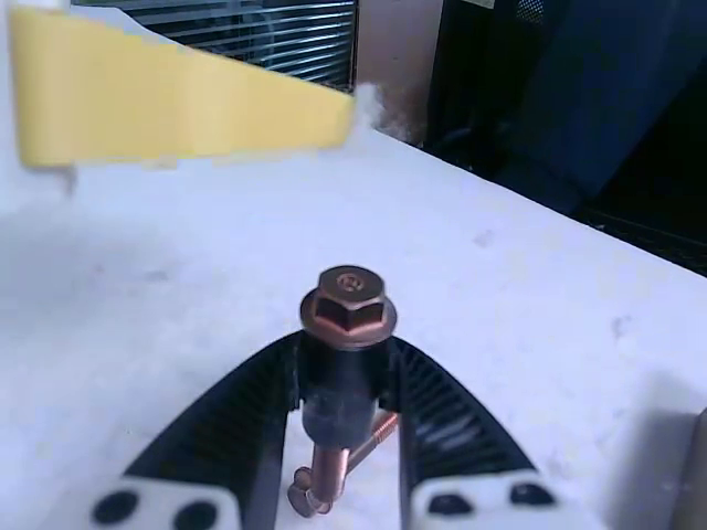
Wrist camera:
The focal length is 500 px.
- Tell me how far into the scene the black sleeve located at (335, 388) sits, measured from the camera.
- approx. 4.7 inches
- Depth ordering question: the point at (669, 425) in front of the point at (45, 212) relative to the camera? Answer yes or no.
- yes
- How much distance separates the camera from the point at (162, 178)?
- approx. 14.8 inches
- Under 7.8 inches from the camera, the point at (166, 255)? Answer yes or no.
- no
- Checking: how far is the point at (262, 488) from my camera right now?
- approx. 3.4 inches
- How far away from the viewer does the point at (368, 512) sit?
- approx. 8.2 inches
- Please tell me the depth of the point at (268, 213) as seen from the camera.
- approx. 14.4 inches
